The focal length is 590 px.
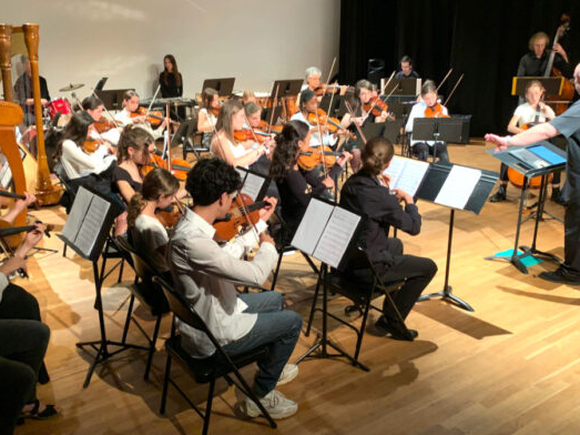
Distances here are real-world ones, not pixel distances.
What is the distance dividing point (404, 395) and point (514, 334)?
3.28ft

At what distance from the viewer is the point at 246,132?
5849mm

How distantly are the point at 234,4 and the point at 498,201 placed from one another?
6.69 metres

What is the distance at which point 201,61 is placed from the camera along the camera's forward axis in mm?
10840

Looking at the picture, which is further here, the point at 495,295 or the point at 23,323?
the point at 495,295

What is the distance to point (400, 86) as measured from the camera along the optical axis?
369 inches

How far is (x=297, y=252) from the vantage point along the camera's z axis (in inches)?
200

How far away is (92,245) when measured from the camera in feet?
9.22

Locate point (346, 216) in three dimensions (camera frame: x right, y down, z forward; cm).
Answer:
(27, 0, 281)

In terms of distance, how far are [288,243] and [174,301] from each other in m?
1.70

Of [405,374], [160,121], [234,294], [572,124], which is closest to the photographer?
[234,294]

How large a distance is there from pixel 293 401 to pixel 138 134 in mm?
2101

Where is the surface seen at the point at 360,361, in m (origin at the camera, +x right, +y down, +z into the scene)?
(0.40, 0.81, 3.34)

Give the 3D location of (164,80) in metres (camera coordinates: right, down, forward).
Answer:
(-2.12, -2.31, 10.04)

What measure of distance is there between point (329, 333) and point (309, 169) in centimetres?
182

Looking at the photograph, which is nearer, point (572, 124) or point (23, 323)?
point (23, 323)

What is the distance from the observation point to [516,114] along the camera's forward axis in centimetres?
620

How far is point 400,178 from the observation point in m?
3.85

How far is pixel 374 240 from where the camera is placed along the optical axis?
10.7 feet

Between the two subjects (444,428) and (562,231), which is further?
(562,231)

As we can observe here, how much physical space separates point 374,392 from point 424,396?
25 centimetres

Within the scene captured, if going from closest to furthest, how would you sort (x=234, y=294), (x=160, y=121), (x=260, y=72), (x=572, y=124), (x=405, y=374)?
1. (x=234, y=294)
2. (x=405, y=374)
3. (x=572, y=124)
4. (x=160, y=121)
5. (x=260, y=72)

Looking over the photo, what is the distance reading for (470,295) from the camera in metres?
4.15
